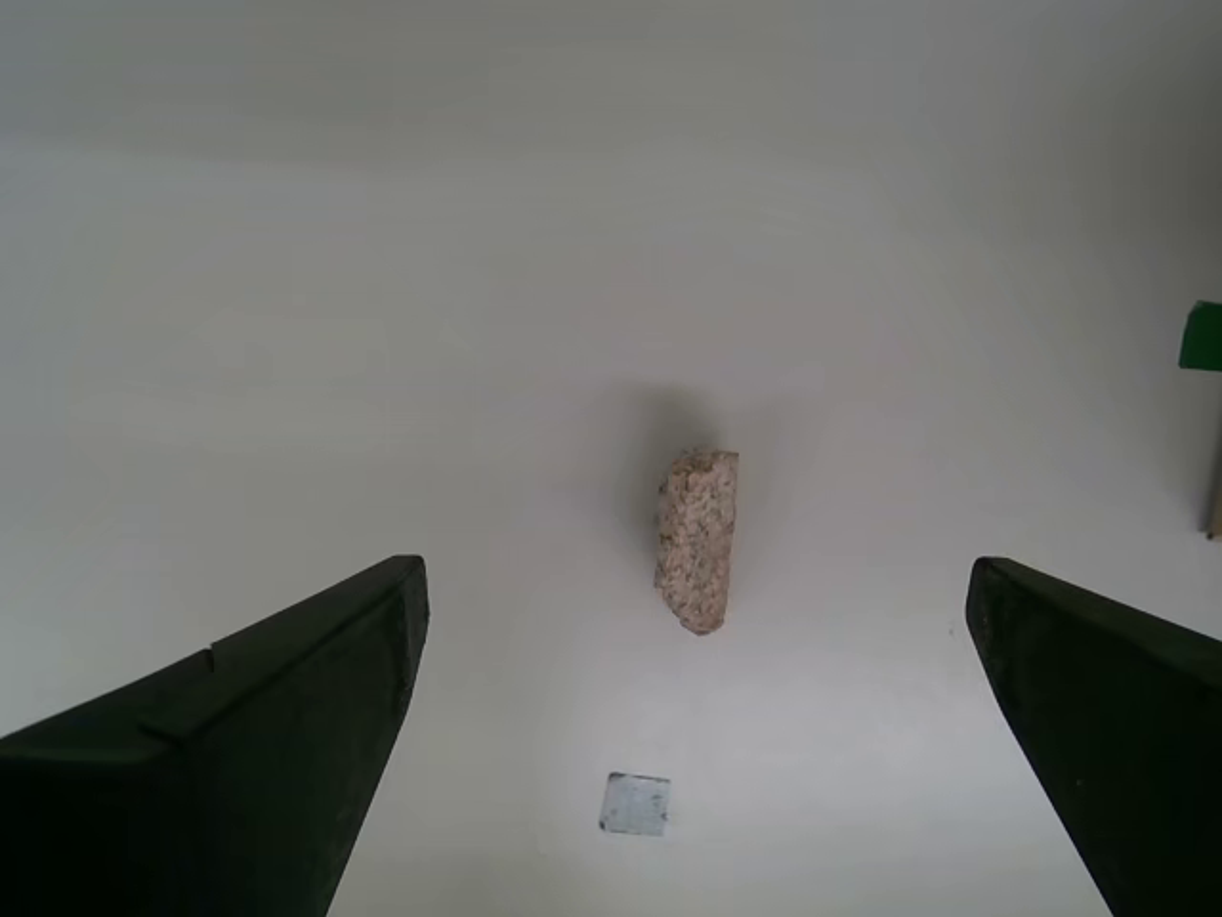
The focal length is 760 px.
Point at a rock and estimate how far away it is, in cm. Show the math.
Position in the image: (701, 482)
Edge pixels: (690, 629), (701, 451)
Span in the image = √((701 − 690)² + (629 − 451)²) = 178 px
Actual span ≈ 6.0 cm
Depth = focal length × actual span ÷ span in the image = 760 × 6.0 ÷ 178 = 25.6 cm
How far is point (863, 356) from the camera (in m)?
0.264
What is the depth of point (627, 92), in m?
0.241
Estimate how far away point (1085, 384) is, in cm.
27.3
